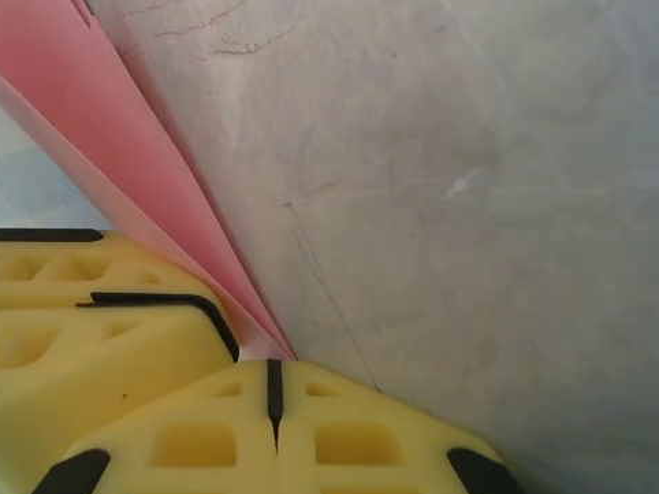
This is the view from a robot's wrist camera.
Does reaching the paper seen at (44, 63) mean moving the hand left or right?
Answer:
left
Given the gripper's current pointing direction, how far ahead of the fingertips is the paper seen at (44, 63) in cm? A rough figure will do.
Answer:
6 centimetres
